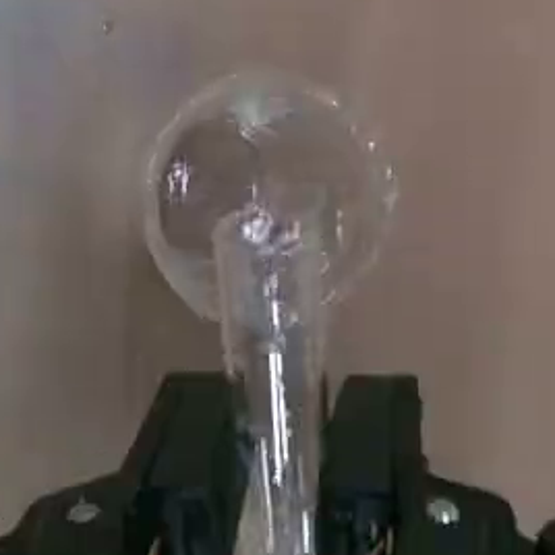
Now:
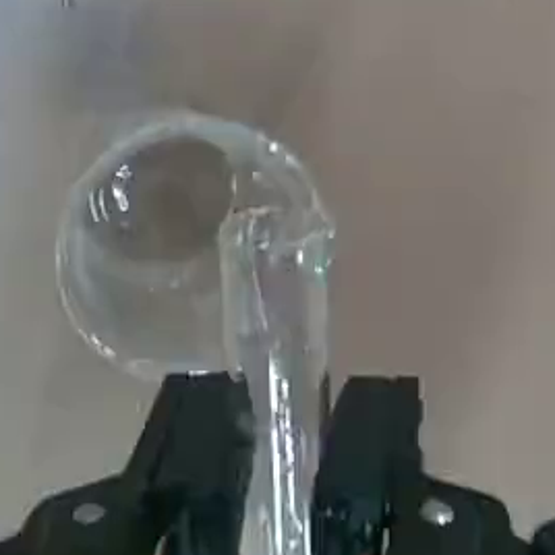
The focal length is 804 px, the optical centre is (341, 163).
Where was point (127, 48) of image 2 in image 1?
[164, 65]
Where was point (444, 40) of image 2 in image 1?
[454, 23]
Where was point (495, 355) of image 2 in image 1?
[554, 321]
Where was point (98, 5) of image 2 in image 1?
[133, 28]
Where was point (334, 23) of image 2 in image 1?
[351, 20]
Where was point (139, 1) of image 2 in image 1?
[170, 20]
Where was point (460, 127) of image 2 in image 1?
[483, 103]
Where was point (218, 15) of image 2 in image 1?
[244, 25]
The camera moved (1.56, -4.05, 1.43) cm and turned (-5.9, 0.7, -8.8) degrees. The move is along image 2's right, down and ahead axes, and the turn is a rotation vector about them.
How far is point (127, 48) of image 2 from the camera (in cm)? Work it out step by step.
Match in image 1: (164, 65)
Lens distortion: small
Without the rotation = (164, 65) rotated by (5.9, -0.7, 8.8) degrees = (174, -48)
Parallax in y = -48 - 48 = -96 px
Pixels from centre = -48 - 163 = -211 px
Depth = (focal length * move down - pixels from centre * move ahead) / parallax = (804 * (-4.05) - (-211) * 1.43) / (-96) = (-3256.2 - (-301.73)) / (-96) = -2954.47 / (-96) = 30.8 cm
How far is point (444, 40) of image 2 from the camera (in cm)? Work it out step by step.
Match in image 1: (454, 23)
Lens distortion: small
Without the rotation = (454, 23) rotated by (5.9, -0.7, 8.8) degrees = (473, -45)
Parallax in y = -45 - 40 = -85 px
Pixels from centre = -45 - 163 = -208 px
Depth = (focal length * move down - pixels from centre * move ahead) / parallax = (804 * (-4.05) - (-208) * 1.43) / (-85) = (-3256.2 - (-297.44)) / (-85) = -2958.76 / (-85) = 34.8 cm
